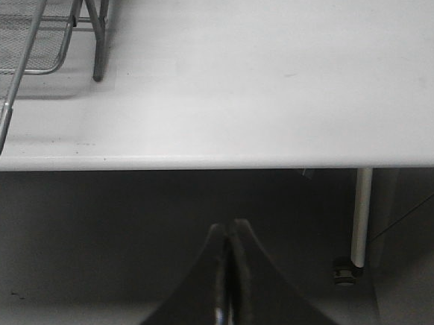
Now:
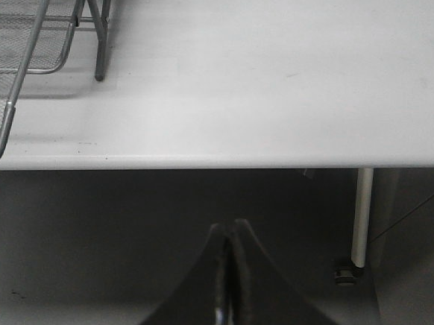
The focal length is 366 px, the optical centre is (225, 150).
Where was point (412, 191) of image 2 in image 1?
[411, 191]
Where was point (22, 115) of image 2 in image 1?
[20, 116]
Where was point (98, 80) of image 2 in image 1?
[96, 81]
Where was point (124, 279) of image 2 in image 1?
[124, 279]
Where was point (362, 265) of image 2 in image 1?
[361, 265]
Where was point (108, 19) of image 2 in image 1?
[106, 18]
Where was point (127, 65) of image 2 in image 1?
[126, 65]
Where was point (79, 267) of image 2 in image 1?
[78, 268]
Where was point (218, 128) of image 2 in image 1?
[217, 128]
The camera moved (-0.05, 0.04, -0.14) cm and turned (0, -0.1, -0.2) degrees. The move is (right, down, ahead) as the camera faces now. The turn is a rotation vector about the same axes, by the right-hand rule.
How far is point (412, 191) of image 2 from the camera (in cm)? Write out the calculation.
Match in image 1: (411, 191)
Lens distortion: small
With the camera's turn undone = (411, 191) rotated by (0, 0.1, 0.2) degrees = (412, 192)
Parallax in y = 192 - 191 = 1 px, too small to triangulate
Depth: about 75.3 cm
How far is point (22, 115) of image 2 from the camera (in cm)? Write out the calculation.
Match in image 1: (20, 116)
Lens distortion: small
With the camera's turn undone = (20, 116) rotated by (0, 0.1, 0.2) degrees = (21, 115)
Parallax in x = 21 - 22 = -1 px, too small to triangulate
Depth: about 43.4 cm
